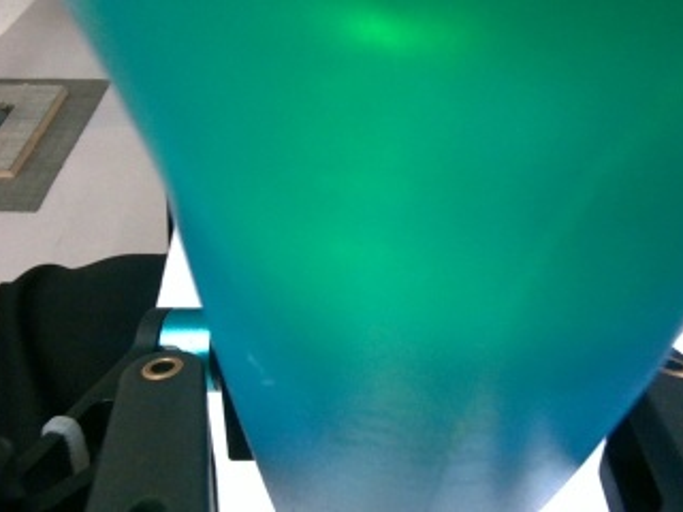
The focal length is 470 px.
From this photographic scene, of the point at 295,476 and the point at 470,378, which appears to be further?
the point at 295,476

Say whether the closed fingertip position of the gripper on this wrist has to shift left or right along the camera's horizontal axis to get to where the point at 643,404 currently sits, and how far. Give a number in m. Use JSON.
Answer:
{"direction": "right", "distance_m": 0.036}

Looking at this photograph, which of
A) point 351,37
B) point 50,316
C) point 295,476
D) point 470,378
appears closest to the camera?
point 351,37

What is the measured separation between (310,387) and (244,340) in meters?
0.011

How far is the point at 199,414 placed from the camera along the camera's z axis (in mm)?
64

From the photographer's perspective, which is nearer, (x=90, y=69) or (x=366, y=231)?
(x=366, y=231)

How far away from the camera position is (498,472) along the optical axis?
0.237 feet

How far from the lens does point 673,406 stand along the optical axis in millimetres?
65

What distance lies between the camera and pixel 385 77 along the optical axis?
0.119 feet

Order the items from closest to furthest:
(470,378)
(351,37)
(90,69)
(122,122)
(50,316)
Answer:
(351,37) < (470,378) < (50,316) < (122,122) < (90,69)

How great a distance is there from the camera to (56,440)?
69mm

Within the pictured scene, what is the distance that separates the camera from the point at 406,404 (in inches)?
2.38

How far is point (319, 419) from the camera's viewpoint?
0.067m

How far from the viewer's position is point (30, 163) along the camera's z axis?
128.3 centimetres

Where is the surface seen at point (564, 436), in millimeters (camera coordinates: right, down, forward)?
(32, 26, 67)

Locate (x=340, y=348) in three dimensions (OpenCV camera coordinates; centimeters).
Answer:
(0.0, 1.1, 5.6)

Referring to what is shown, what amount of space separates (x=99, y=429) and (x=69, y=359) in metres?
0.290

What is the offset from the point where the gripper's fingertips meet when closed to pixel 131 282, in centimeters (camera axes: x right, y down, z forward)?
(-17.4, 1.5, 25.1)

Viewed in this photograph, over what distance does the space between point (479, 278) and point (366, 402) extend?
0.025 m

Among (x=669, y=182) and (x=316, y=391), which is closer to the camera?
(x=669, y=182)

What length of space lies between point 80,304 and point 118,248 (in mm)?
815

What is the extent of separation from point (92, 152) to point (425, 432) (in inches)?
58.54

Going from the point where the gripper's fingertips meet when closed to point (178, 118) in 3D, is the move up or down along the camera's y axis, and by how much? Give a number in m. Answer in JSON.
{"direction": "up", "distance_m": 0.019}

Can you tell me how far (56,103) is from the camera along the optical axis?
145.3 centimetres

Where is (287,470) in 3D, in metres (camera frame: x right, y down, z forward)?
(-0.010, 0.039, 0.084)

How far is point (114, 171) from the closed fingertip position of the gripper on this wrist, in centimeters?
134.0

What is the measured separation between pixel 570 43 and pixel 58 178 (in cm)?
146.0
